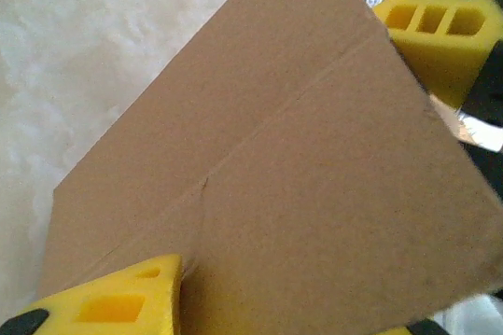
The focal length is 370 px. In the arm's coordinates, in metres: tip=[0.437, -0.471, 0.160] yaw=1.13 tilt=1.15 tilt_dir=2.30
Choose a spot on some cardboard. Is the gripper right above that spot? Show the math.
Cardboard: pixel (286, 159)
Where the gripper would land: (43, 311)
Offset right in the picture: about -0.007 m (measured parallel to the ground, though from here the point appears right of the landing spot)
Offset up in the picture: about 0.019 m
Picture right, in the arm's axes = (cos(yaw), sin(yaw)) = (cos(1.13), sin(1.13)) = (0.427, 0.904)
Picture up, in the arm's axes = (-sin(yaw), cos(yaw)) = (-0.904, 0.427)
Move = offset right * picture right + offset up * picture up = -0.007 * (0.427, 0.904) + 0.019 * (-0.904, 0.427) = (-0.020, 0.002) m
Target = tip + move = (0.437, -0.471) + (-0.020, 0.002) = (0.417, -0.469) m
Distance to move = sqrt((-0.020)^2 + 0.002^2) = 0.02010 m
Lined up (within 0.02 m)? 0.02010 >= 0.02, so no
